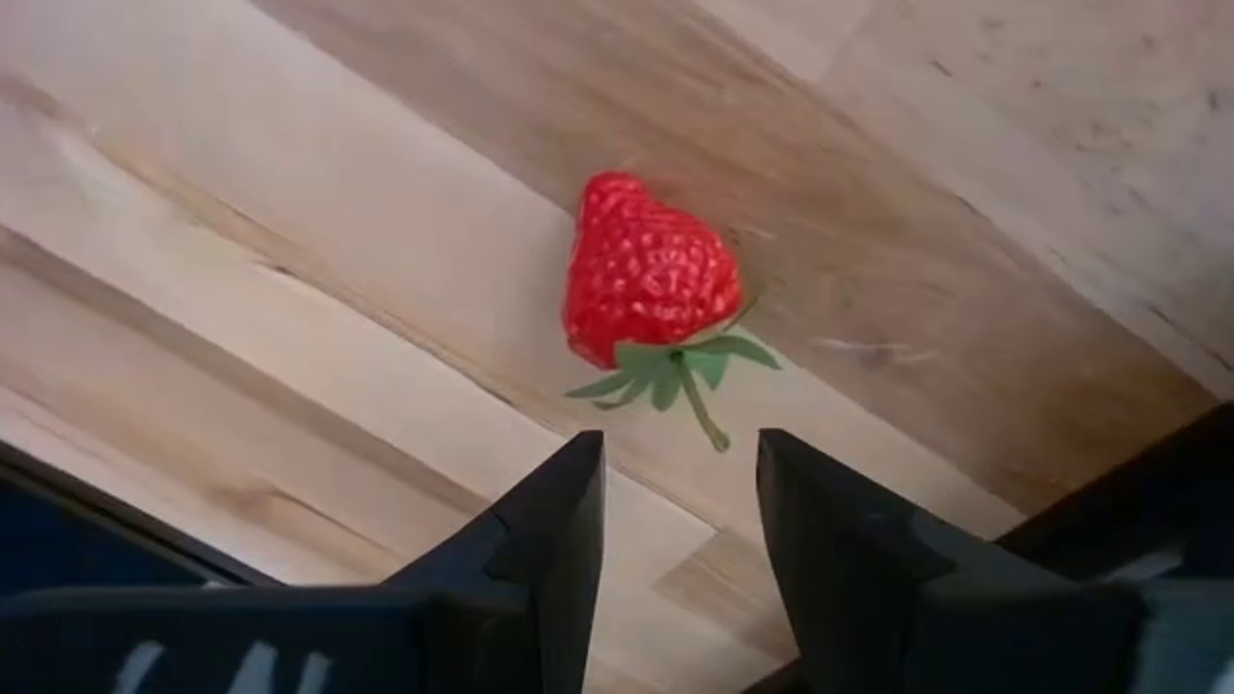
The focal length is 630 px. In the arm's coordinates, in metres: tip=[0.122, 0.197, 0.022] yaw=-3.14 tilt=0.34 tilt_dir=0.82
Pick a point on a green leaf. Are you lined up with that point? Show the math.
Green leaf: pixel (722, 346)
Where the gripper would land: (709, 360)
Offset right in the image ≈ 0.002 m
Offset up in the image ≈ 0.004 m
Image right, in the arm's axes = (cos(yaw), sin(yaw)) = (cos(-3.14), sin(-3.14)) = (-1.000, -0.002)
Image up, in the arm's axes = (-sin(yaw), cos(yaw)) = (0.002, -1.000)
Move = offset right × image right + offset up × image up = 0.002 × (-1.000, -0.002) + 0.004 × (0.002, -1.000) = (-0.002, -0.004) m
New position = tip + move = (0.122, 0.197) + (-0.002, -0.004) = (0.120, 0.193) m
Length of the move = √((-0.002)² + (-0.004)²) = 0.004 m
Lined up (within 0.02 m)? 0.004 < 0.02, so yes
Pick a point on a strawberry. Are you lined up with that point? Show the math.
Strawberry: pixel (652, 278)
Where the gripper would land: (709, 360)
Offset right in the image ≈ -0.011 m
Offset up in the image ≈ 0.024 m
Image right, in the arm's axes = (cos(yaw), sin(yaw)) = (cos(-3.14), sin(-3.14)) = (-1.000, -0.002)
Image up, in the arm's axes = (-sin(yaw), cos(yaw)) = (0.002, -1.000)
Move = offset right × image right + offset up × image up = -0.011 × (-1.000, -0.002) + 0.024 × (0.002, -1.000) = (0.011, -0.024) m
New position = tip + move = (0.122, 0.197) + (0.011, -0.024) = (0.133, 0.173) m
Length of the move = √(0.011² + (-0.024)²) = 0.026 m
Lined up (within 0.02 m)? 0.026 ≥ 0.02, so no
